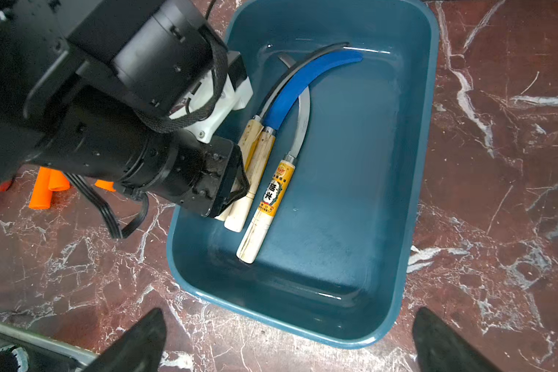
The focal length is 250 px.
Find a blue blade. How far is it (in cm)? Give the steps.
Location: (331, 60)
Opposite edges: (263, 120), (348, 50)
Span in pixels = √((348 − 263)² + (120 − 50)²) = 110 px
Real span ≈ 15.3 cm
Depth = focal length × real span / span in pixels = 250 × 15.3 / 110 = 34.8 cm
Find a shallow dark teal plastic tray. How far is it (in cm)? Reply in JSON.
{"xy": [321, 285], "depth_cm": 30.2}
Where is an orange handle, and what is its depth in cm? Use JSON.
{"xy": [41, 195], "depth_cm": 39.8}
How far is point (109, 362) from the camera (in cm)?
6.8
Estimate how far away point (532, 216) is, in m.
0.276
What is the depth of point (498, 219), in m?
0.282
